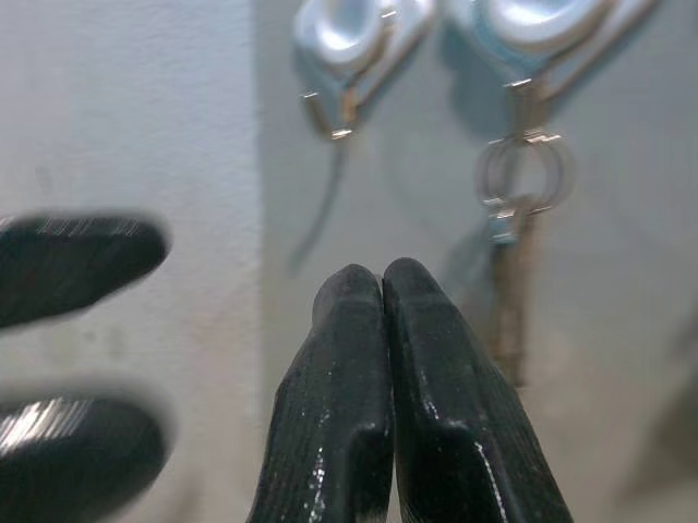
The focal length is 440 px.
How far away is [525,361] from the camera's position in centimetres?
11.8

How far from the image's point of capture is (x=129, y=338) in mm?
260

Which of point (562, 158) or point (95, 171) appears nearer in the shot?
point (562, 158)

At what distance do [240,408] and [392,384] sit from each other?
0.546 ft

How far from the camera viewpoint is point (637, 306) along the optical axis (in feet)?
0.33

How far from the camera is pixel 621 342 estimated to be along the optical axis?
0.10 meters

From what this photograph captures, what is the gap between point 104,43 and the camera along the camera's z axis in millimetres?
227

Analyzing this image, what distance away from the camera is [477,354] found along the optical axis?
0.07m

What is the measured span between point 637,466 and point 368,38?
13.4 centimetres

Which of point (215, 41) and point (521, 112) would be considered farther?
point (215, 41)

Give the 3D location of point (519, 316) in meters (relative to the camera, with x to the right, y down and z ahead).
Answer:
(0.045, 0.017, 0.117)

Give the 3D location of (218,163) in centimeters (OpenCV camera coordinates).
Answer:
(-5.4, -3.8, 18.8)

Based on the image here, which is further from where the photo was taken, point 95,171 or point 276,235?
point 95,171

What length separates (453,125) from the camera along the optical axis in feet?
0.39

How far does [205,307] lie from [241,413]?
0.174 ft

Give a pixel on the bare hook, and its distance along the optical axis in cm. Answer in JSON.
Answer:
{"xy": [343, 43], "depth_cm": 13.5}

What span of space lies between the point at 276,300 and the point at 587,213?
0.387 ft

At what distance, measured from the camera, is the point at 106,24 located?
0.729ft
